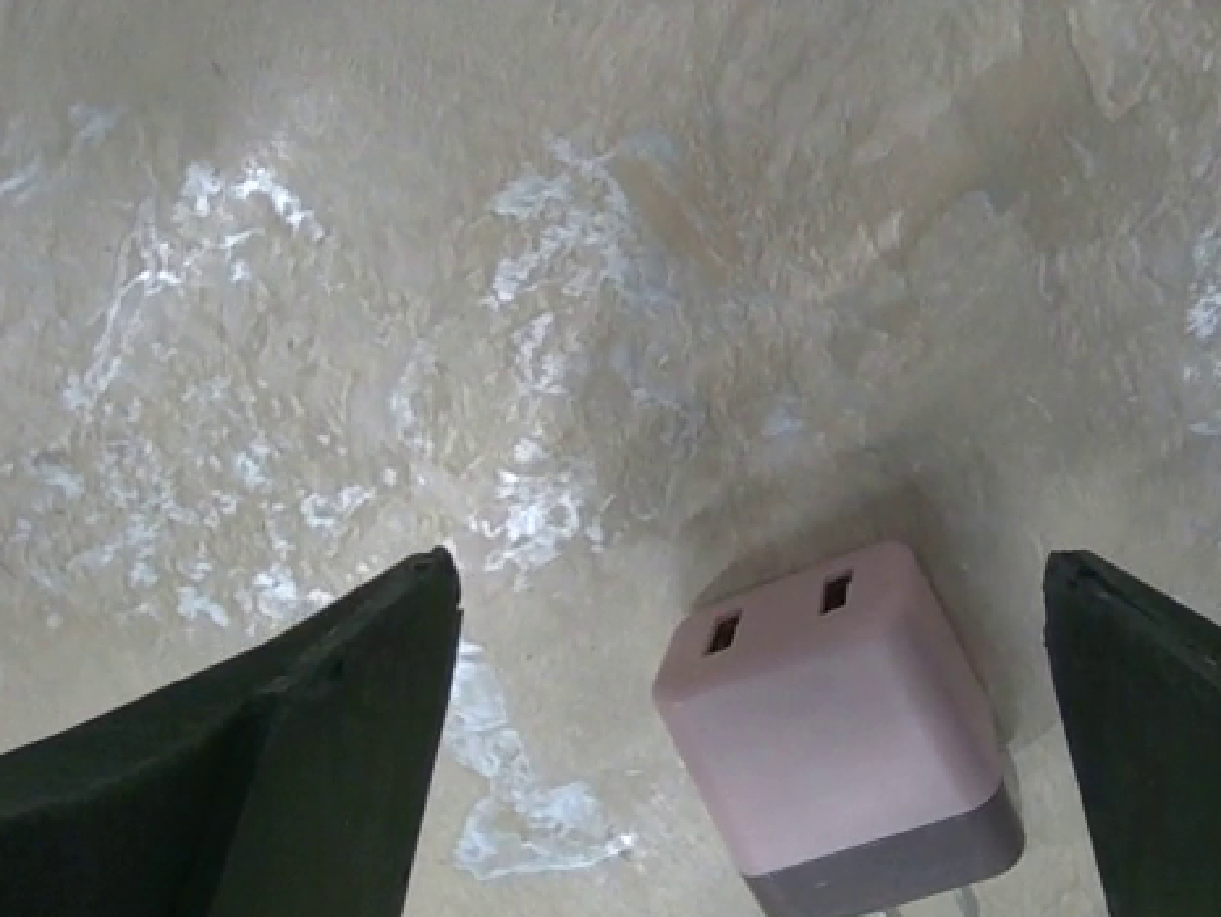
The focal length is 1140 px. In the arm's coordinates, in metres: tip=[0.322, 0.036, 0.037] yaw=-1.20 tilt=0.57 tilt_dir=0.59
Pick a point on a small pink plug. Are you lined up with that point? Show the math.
Small pink plug: pixel (834, 734)
Spot straight below the gripper: (779, 532)
Offset right in the image ≈ 0.011 m
Offset up in the image ≈ -0.018 m
Image right, in the arm's axes = (cos(yaw), sin(yaw)) = (cos(-1.20), sin(-1.20)) = (0.362, -0.932)
Image up, in the arm's axes = (-sin(yaw), cos(yaw)) = (0.932, 0.362)
Move = offset right · image right + offset up · image up = 0.011 · (0.362, -0.932) + (-0.018) · (0.932, 0.362) = (-0.013, -0.017) m
Target = tip + move = (0.322, 0.036) + (-0.013, -0.017) = (0.309, 0.019) m
Distance to move = √((-0.013)² + (-0.017)²) = 0.021 m
Lined up (within 0.02 m)? 0.021 ≥ 0.02, so no
